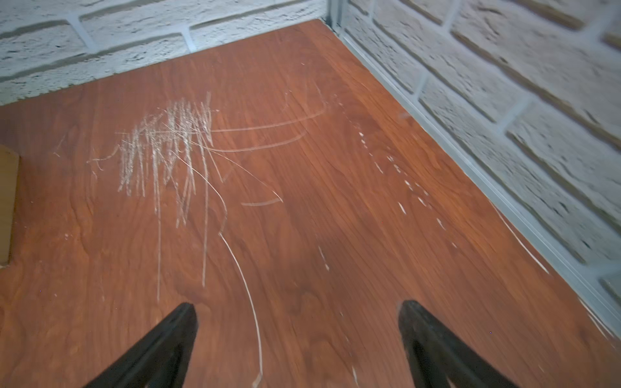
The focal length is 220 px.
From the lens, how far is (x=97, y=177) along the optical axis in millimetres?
253

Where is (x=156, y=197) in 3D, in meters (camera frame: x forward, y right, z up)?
(0.236, -0.155, -0.006)

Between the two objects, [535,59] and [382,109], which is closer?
[535,59]

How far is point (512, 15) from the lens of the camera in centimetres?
19.0

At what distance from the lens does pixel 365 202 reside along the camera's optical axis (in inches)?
8.81

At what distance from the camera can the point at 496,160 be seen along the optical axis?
236mm

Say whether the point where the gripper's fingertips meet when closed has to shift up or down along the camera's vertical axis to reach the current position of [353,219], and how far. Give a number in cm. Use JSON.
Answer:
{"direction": "up", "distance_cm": 2.4}

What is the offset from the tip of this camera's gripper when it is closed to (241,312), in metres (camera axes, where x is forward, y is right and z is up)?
(0.086, -0.049, -0.043)

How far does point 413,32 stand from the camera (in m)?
0.30

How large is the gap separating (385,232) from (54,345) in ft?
0.96

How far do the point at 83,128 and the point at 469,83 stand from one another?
1.597 feet

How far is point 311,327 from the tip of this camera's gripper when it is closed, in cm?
9.4

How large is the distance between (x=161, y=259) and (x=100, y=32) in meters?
0.37

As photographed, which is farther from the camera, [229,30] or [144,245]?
[229,30]

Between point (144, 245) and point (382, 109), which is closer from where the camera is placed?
point (144, 245)

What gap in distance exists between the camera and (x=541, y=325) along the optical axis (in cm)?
16.9

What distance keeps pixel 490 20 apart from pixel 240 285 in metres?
0.33

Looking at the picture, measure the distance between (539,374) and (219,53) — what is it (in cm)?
50.0

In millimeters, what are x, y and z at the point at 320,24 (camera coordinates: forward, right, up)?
(397, 38, 283)

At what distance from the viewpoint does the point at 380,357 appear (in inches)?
6.39

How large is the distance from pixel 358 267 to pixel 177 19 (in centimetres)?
45.3

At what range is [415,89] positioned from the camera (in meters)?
0.32

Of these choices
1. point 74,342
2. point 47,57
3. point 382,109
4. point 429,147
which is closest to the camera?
point 74,342

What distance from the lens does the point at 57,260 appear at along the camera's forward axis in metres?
0.21

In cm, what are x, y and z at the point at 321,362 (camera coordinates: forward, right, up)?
(16.2, 1.6, -12.0)

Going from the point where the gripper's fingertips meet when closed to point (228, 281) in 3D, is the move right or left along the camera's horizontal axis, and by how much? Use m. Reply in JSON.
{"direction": "left", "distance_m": 0.064}

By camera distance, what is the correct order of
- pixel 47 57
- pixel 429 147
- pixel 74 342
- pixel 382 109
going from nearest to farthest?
pixel 74 342 < pixel 429 147 < pixel 382 109 < pixel 47 57
